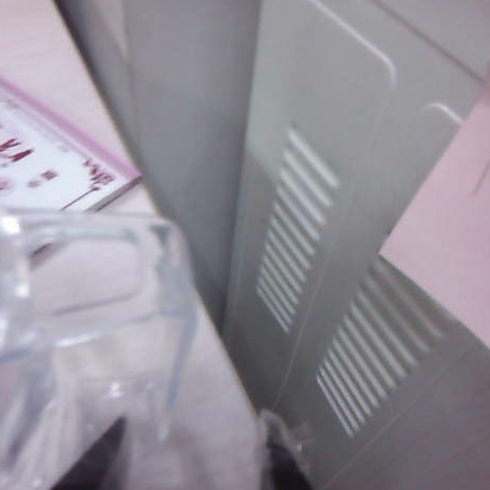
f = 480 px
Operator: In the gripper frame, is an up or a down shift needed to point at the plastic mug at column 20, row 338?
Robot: Down.
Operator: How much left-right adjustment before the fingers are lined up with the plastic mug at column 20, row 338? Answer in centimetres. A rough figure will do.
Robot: Left 6 cm.
